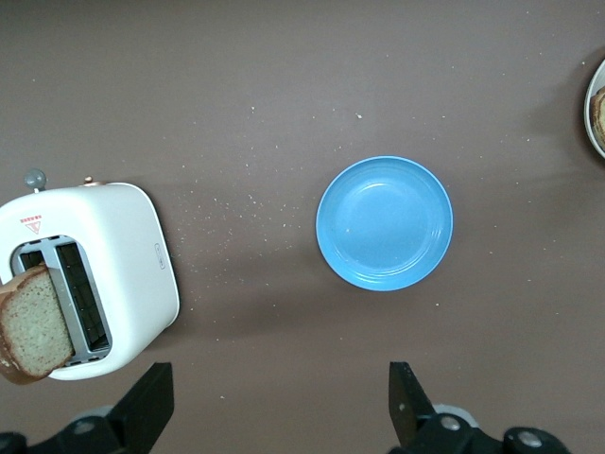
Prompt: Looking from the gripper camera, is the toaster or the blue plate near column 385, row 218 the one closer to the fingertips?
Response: the toaster

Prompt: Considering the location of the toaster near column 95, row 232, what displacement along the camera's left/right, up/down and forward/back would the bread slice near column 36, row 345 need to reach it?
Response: right 4.6 cm / up 11.7 cm / forward 2.7 cm

